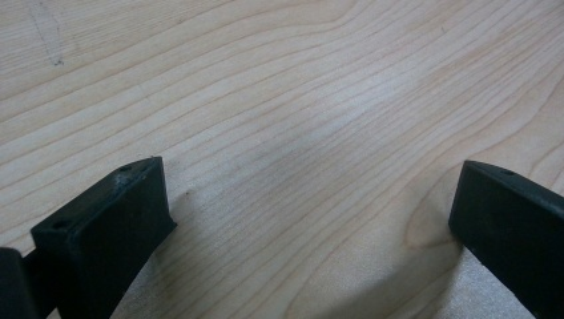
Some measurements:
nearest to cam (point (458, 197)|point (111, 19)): point (458, 197)
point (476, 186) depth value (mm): 76
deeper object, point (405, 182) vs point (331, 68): point (331, 68)
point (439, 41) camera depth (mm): 130
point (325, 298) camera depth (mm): 87
